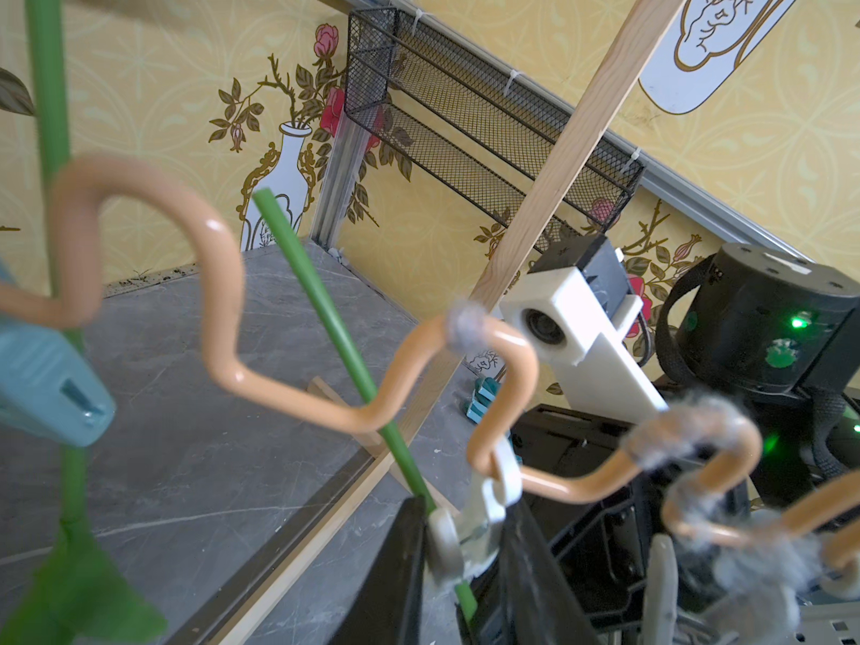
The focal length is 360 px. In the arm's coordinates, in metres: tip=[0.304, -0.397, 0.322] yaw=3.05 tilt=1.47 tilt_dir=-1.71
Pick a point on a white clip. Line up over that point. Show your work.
White clip: at (491, 503)
Spot straight below the gripper: (457, 516)
Offset right in the image ≈ 0.001 m
Offset up in the image ≈ -0.004 m
Image right, in the arm's axes = (cos(yaw), sin(yaw)) = (cos(3.05), sin(3.05)) = (-0.996, 0.091)
Image up, in the arm's axes = (-sin(yaw), cos(yaw)) = (-0.091, -0.996)
Move = offset right · image right + offset up · image up = 0.001 · (-0.996, 0.091) + (-0.004) · (-0.091, -0.996) = (-0.001, 0.004) m
Goal = tip + move = (0.304, -0.397) + (-0.001, 0.004) = (0.303, -0.393) m
Length of the move = √((-0.001)² + 0.004²) = 0.004 m
Lined up before the move (within 0.02 m)? 0.004 < 0.02, so yes
